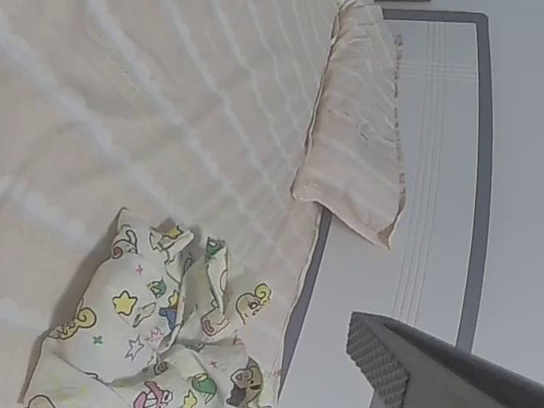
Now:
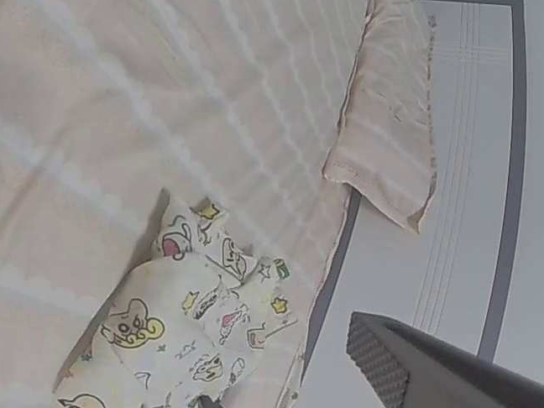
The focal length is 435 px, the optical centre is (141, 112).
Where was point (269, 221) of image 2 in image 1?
[236, 240]
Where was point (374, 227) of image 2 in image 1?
[344, 243]
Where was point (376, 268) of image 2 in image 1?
[348, 282]
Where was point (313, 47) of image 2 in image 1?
[276, 71]
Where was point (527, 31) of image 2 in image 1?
[492, 47]
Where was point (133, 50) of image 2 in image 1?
[93, 84]
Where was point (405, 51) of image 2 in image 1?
[371, 70]
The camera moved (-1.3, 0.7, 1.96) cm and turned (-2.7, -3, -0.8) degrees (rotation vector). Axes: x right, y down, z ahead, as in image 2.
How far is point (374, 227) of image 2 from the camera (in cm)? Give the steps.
In image 1: (344, 243)
Lens distortion: too large to triangulate
Depth by eye ≈ 105.1 cm
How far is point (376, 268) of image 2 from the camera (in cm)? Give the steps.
In image 1: (348, 282)
Lens distortion: too large to triangulate
Depth by eye ≈ 99.7 cm
